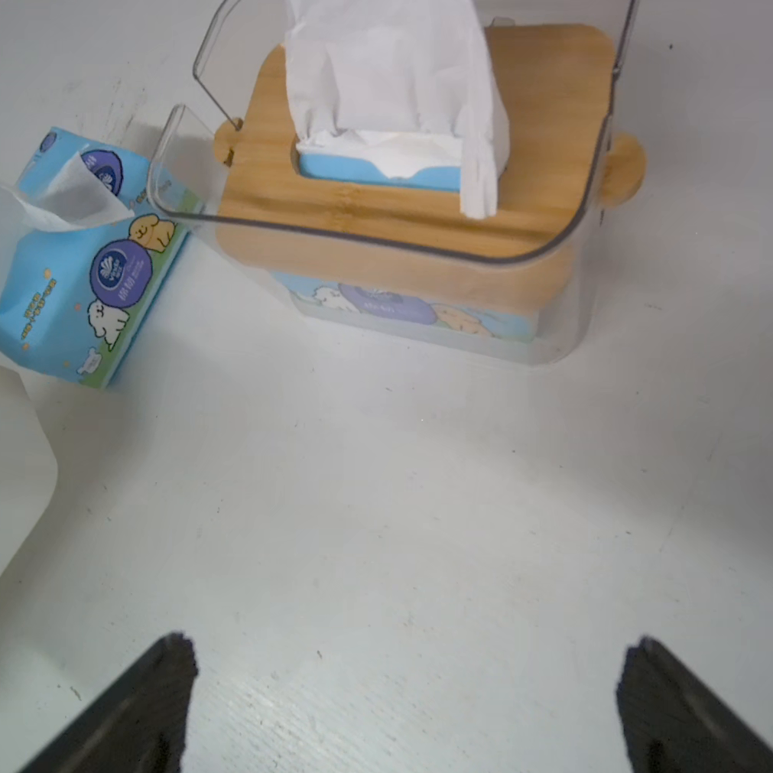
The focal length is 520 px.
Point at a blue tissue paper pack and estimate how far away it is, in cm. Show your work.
Pixel: (83, 278)
Edge pixels: (18, 363), (133, 154)
Size in the image = sqrt((133 - 18)^2 + (363 - 154)^2) = 239 px
Actual size: about 13.2 cm
Distance from the camera = focal length * actual size / size in the image = 520 * 13.2 / 239 = 28.7 cm
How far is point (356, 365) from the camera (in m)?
0.288
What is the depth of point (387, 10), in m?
0.193
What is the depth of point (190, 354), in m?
0.330
